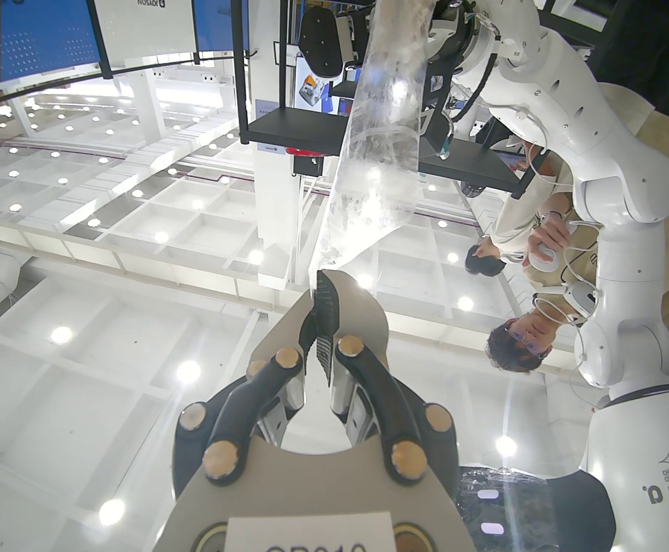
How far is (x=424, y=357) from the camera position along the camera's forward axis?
3.918 metres

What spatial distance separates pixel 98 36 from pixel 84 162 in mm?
5010

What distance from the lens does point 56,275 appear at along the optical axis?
436.1 cm

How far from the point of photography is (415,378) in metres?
3.747

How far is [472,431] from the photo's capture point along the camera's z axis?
338.2 centimetres

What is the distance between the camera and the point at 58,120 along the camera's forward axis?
224.32 inches

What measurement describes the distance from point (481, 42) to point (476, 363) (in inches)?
176.98

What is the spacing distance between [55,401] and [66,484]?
3.800 ft

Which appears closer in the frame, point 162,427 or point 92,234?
point 162,427

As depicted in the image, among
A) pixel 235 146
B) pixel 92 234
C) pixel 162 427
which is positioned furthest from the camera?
pixel 235 146

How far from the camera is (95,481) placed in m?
3.102

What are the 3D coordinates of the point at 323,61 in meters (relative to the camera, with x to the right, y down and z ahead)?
(-0.003, -0.227, 0.242)

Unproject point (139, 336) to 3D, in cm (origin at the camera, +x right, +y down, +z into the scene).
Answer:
(-294.1, 83.7, 395.2)

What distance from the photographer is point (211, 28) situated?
2335 millimetres

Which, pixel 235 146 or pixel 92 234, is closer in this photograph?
pixel 92 234

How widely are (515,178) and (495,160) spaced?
10.7 centimetres

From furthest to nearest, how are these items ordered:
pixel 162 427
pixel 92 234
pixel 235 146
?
pixel 235 146, pixel 92 234, pixel 162 427

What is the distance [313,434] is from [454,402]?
79.86 inches

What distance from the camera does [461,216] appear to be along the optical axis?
17.983 ft

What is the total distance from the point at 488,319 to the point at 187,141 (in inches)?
268.80

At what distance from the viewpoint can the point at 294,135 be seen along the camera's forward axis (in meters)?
0.687

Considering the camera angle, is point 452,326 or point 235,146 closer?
point 452,326

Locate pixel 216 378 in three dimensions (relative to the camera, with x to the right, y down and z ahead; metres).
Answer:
(-1.577, 1.363, 3.650)
